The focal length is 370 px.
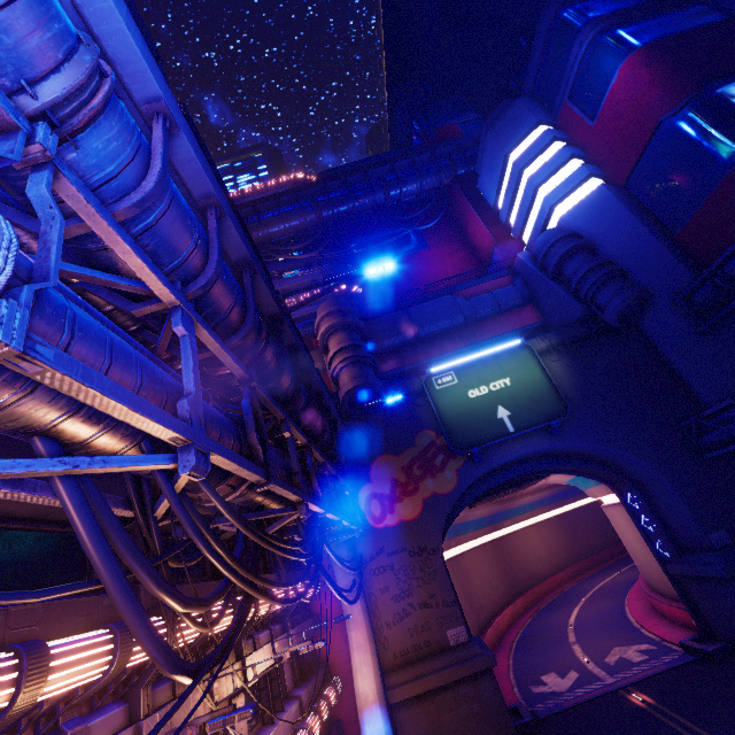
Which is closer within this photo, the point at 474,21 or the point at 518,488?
the point at 518,488

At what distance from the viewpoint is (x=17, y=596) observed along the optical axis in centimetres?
325

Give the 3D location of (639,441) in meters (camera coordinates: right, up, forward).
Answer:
(15.82, -4.31, 21.41)

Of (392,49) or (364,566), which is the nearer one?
(364,566)

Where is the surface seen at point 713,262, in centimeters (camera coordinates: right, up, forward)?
(2064, 626, 2191)

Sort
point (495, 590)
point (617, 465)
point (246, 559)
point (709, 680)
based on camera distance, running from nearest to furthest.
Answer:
point (246, 559) → point (709, 680) → point (617, 465) → point (495, 590)

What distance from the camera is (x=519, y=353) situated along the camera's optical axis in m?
24.1

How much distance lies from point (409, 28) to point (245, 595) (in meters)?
71.6

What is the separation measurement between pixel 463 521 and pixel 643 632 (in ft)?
52.7

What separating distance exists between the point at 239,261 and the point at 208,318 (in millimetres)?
1861

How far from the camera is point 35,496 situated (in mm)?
4316

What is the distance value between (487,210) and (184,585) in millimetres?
40731

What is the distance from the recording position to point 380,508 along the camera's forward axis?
2128 centimetres

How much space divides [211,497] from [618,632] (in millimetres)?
34230

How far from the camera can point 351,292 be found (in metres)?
41.8

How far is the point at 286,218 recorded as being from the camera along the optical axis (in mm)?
40500

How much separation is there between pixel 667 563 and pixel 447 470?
14.7m

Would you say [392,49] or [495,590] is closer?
[495,590]

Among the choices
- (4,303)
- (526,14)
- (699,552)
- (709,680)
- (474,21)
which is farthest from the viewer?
(474,21)

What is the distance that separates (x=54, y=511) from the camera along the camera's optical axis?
23.9 feet

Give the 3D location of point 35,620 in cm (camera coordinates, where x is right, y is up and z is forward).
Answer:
(-548, -417, 605)

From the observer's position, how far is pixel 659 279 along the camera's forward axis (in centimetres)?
2372

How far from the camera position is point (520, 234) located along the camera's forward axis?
3512 centimetres
